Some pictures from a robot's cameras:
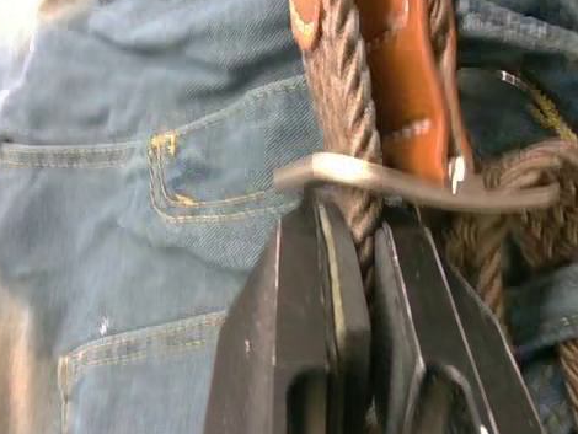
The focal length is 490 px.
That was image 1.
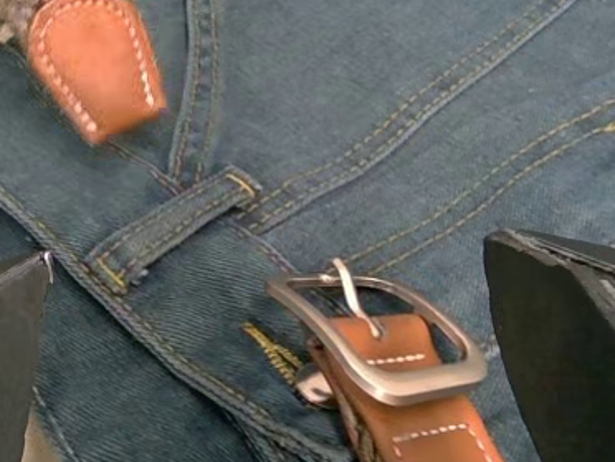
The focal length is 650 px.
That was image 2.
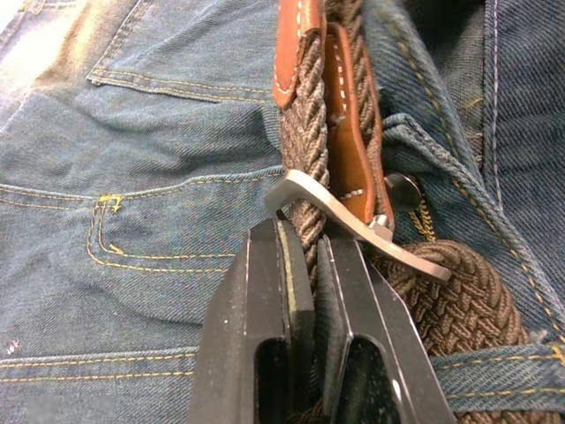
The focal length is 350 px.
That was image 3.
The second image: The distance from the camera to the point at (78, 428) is 5.9 inches.
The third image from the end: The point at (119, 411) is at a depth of 7.6 inches.
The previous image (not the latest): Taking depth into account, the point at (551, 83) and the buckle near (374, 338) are 4.5 inches apart.
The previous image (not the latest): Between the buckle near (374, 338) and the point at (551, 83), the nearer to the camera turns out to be the buckle near (374, 338).
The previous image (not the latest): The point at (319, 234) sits 7.1 inches from the camera.
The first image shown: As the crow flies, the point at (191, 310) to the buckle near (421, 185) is 4.9 inches.
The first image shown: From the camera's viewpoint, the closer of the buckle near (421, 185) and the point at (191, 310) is the buckle near (421, 185).
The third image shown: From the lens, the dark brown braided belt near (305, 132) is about 3.3 inches away.
